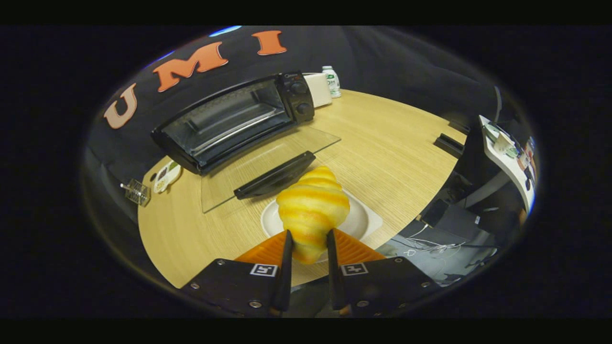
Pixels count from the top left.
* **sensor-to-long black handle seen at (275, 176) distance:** 9.3 inches.
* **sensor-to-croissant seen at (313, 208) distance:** 5.1 inches.
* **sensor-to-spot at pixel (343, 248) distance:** 3.9 inches.
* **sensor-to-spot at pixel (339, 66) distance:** 32.9 inches.
